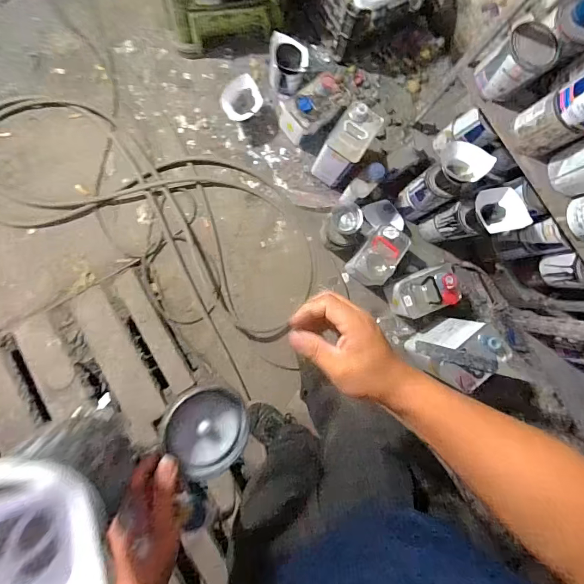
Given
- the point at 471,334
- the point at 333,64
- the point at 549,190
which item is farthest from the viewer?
the point at 333,64

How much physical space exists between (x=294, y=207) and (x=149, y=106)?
595mm

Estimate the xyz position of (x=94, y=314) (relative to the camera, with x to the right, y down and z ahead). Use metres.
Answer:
(-0.609, 0.058, 1.249)

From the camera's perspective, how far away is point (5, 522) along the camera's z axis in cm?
26.3

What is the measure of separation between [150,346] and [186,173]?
56.8cm

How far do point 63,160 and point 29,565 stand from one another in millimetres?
1275

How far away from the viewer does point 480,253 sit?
49.40 inches

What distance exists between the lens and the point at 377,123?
1017 mm

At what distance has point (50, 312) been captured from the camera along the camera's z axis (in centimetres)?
124.3

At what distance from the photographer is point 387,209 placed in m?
1.267

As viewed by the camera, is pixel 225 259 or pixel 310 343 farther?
pixel 225 259

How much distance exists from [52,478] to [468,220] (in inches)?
41.48

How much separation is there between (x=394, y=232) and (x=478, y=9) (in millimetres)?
793

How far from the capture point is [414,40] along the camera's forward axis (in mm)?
1305

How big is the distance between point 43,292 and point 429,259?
127.2 centimetres

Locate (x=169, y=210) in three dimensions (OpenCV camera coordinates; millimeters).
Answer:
(-393, -273, 1240)

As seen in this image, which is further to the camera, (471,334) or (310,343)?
(471,334)

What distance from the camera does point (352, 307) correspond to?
35.9 centimetres

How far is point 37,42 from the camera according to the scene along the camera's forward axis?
1216 millimetres

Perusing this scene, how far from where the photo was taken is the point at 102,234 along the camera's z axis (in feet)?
4.048

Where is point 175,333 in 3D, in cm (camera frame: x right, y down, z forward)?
(-36.8, 12.3, 128.1)

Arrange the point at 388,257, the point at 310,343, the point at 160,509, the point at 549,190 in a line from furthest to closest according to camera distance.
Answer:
1. the point at 388,257
2. the point at 549,190
3. the point at 160,509
4. the point at 310,343

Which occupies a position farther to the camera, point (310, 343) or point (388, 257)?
point (388, 257)
